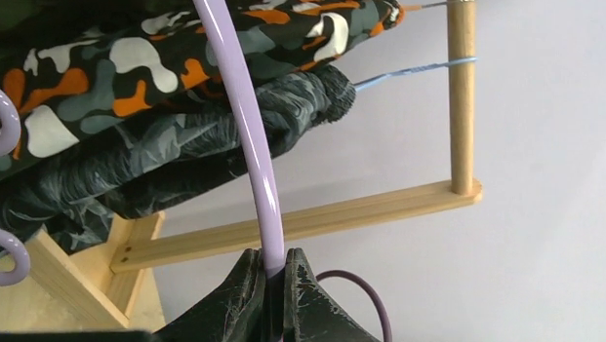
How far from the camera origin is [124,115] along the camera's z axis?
272mm

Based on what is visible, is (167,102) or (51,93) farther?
(167,102)

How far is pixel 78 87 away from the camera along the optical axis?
0.275 metres

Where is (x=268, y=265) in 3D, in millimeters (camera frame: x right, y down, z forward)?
(-10, 27, 117)

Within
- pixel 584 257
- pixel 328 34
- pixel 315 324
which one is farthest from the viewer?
pixel 584 257

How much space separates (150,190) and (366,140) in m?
0.466

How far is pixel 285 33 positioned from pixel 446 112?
544 mm

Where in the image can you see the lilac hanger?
(255, 143)

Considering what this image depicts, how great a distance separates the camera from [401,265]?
2.693 ft

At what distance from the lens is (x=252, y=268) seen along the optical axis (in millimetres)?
115

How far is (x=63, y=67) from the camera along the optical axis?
28.4 centimetres

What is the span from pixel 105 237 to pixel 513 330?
2.638 ft

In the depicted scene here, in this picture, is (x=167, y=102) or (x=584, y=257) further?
(x=584, y=257)

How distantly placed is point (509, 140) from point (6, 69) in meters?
0.750

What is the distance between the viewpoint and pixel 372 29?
0.329 metres

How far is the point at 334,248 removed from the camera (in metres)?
0.809

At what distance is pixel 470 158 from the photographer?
55.8 cm

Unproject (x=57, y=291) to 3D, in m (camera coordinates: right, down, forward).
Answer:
(-0.320, 0.157, 0.533)
